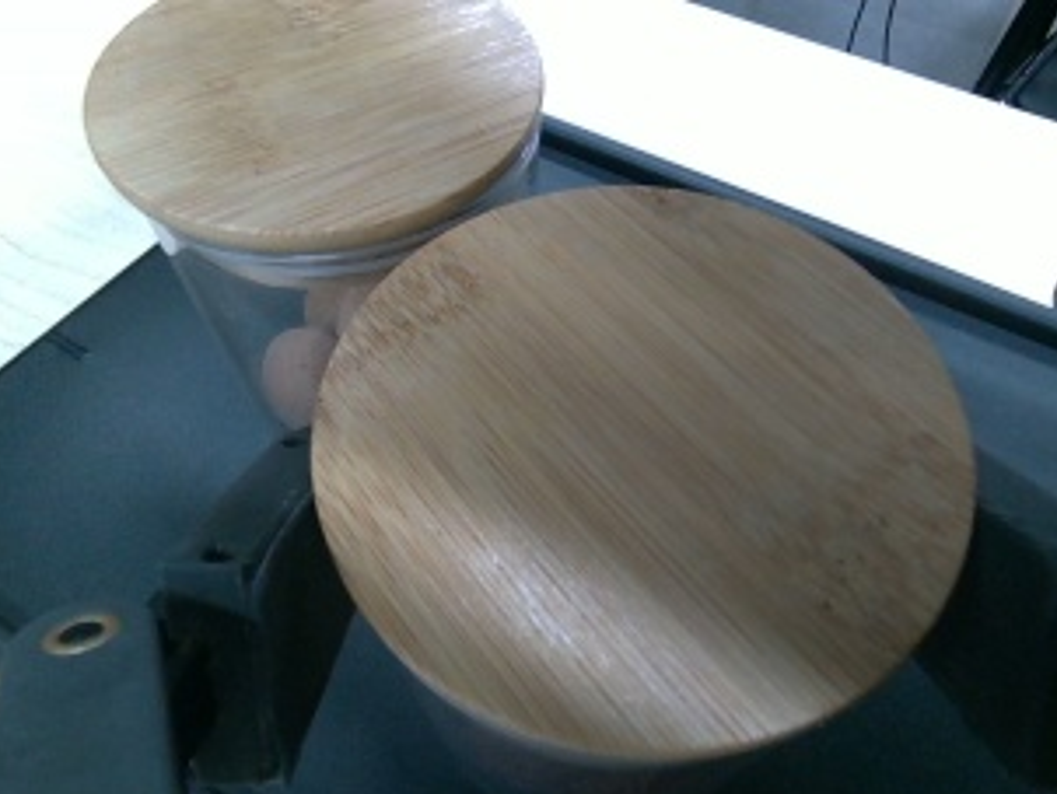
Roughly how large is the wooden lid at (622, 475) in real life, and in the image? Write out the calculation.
Physical size ≈ 5.3 cm
Endpoints: (316, 475), (971, 475)
Apparent size = 971 − 316 = 655 px
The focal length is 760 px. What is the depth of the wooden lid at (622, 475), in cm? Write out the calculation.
Depth = focal length × physical size / apparent size = 760 × 5.3 / 655 = 6.1 cm
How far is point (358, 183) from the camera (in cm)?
10.1
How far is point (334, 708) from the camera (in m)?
0.147
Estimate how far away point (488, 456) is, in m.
0.062
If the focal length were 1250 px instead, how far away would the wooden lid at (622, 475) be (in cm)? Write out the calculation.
Depth = focal length × physical size / apparent size = 1250 × 5.3 / 655 = 10.1 cm
